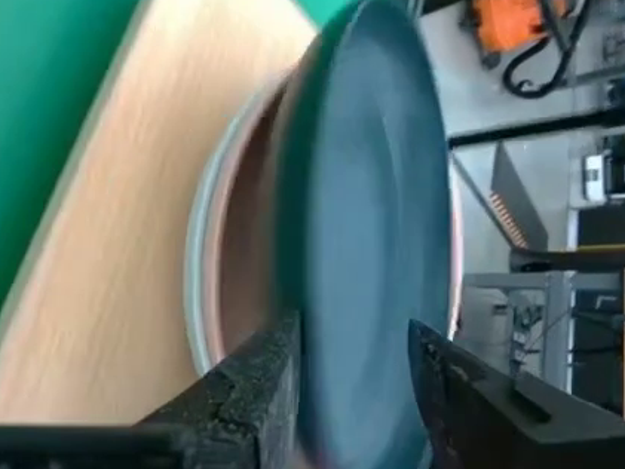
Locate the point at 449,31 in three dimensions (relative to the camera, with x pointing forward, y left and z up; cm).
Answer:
(254.3, -71.4, 106.1)

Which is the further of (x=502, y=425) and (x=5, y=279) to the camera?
(x=5, y=279)

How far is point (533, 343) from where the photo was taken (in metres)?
2.604

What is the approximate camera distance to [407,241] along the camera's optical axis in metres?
0.215

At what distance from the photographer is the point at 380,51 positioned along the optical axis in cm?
19.4

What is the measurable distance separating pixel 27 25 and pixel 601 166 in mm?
5640

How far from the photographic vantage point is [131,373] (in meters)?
0.152

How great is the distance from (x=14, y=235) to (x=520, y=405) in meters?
0.177

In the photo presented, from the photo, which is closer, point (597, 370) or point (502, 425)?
point (502, 425)

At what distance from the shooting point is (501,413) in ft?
0.208

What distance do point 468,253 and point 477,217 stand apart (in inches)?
10.01

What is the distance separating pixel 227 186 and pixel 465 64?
2.854 meters

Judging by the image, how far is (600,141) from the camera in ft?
17.772

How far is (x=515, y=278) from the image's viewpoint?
8.102 ft

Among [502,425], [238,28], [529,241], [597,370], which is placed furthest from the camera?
[529,241]

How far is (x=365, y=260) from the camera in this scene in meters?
0.186

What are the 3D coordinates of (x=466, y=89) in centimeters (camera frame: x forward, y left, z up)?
(271.9, -86.3, 81.0)

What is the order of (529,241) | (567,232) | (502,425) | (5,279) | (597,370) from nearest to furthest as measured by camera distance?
1. (502,425)
2. (5,279)
3. (597,370)
4. (529,241)
5. (567,232)

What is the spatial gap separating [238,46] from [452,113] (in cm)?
253.1

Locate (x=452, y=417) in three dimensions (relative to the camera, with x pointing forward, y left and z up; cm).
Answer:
(8.0, -2.3, -3.1)

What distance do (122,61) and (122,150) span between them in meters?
0.032

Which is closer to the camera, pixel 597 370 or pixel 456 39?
pixel 597 370

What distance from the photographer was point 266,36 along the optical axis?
21.6 cm
